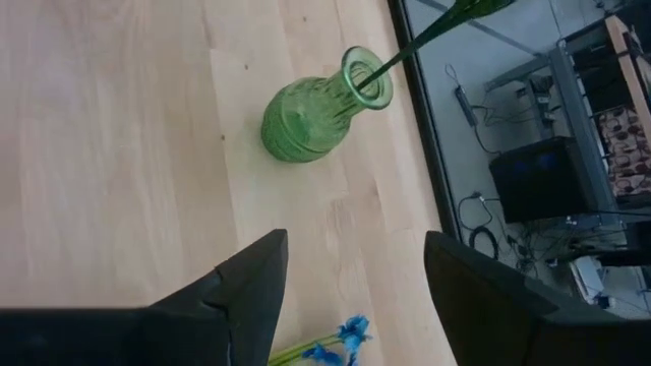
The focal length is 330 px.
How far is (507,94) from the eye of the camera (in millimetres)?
2735

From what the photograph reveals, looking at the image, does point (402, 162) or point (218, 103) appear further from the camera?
point (402, 162)

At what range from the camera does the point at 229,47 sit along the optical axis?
331mm

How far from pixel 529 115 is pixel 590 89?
424 millimetres

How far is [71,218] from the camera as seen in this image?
0.227 m

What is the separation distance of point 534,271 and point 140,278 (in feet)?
9.346

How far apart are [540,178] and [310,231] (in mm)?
2327

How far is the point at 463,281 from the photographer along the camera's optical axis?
8.1 centimetres

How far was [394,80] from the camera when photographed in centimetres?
48.1

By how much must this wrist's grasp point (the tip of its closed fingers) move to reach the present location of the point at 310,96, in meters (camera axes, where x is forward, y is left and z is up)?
(0.160, 0.024, 0.091)

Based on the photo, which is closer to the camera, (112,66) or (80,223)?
(80,223)

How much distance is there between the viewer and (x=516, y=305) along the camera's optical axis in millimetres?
62

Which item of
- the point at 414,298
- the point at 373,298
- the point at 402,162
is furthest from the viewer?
the point at 402,162

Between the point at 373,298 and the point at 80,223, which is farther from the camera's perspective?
the point at 373,298

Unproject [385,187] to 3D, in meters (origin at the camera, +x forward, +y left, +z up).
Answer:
(0.420, -0.074, -0.003)

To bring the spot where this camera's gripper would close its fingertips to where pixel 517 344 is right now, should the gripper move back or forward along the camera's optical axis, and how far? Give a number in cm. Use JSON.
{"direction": "back", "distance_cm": 4.7}

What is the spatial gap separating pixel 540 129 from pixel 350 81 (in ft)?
9.061

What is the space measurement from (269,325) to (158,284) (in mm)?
204

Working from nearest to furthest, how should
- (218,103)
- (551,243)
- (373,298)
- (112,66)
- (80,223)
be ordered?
(80,223)
(112,66)
(218,103)
(373,298)
(551,243)

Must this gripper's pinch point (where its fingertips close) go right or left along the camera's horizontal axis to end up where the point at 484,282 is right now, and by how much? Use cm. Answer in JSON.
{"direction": "right", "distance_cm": 2.4}

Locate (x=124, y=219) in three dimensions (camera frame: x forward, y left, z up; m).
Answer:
(0.245, 0.152, -0.025)

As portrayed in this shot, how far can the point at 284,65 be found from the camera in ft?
1.206

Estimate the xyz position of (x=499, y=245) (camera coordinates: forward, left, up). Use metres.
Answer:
(2.236, -1.182, -0.413)

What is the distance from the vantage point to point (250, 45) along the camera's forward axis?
0.347m

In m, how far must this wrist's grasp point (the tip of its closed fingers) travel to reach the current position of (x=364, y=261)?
0.273

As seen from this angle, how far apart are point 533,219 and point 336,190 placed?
234.2cm

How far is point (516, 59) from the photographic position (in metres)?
3.047
